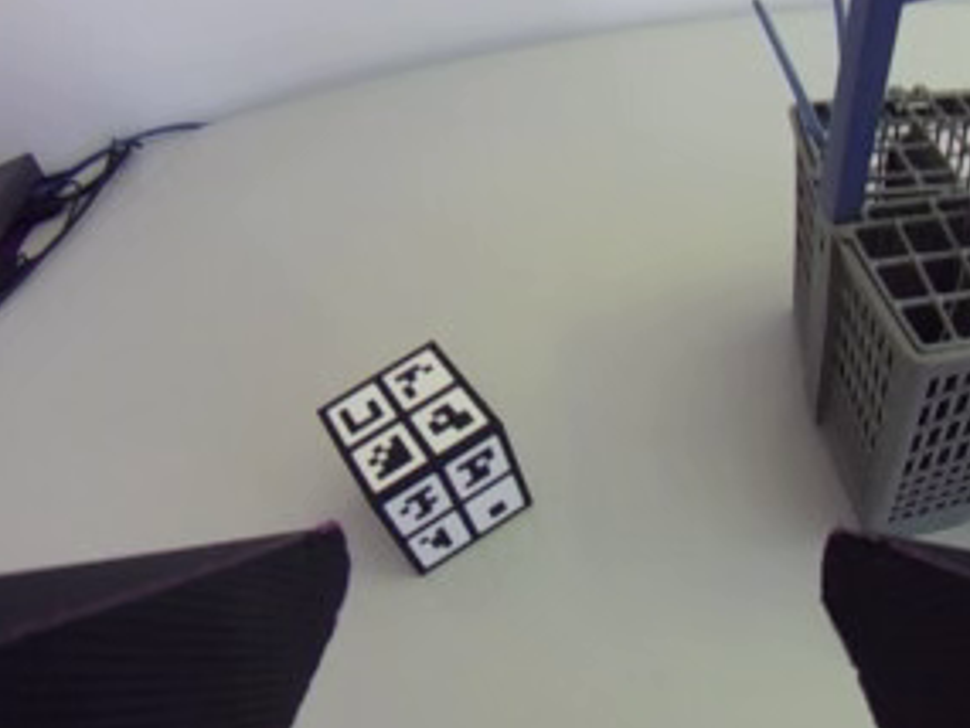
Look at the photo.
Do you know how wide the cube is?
I'd put it at 5.8 centimeters.
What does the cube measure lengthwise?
close to 8.2 centimeters
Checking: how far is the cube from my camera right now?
Depth: 29.9 centimeters.
